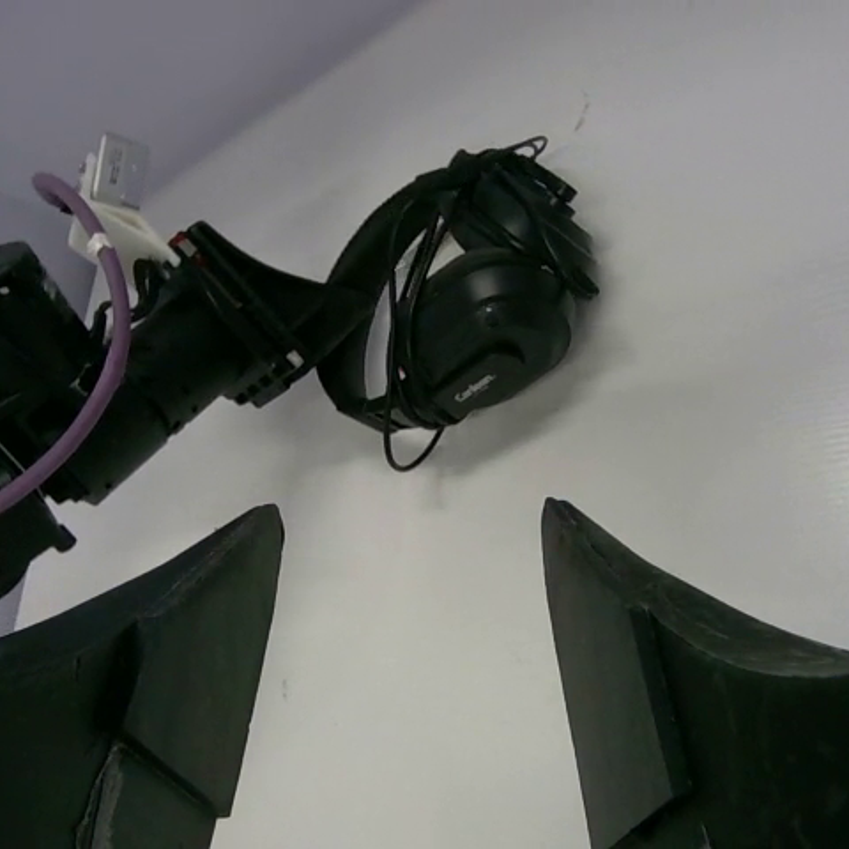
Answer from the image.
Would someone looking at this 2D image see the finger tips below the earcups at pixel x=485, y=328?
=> Yes.
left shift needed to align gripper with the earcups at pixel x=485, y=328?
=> No.
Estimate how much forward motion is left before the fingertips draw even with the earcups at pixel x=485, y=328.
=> 0.159 metres.
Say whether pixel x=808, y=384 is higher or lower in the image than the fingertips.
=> Higher.
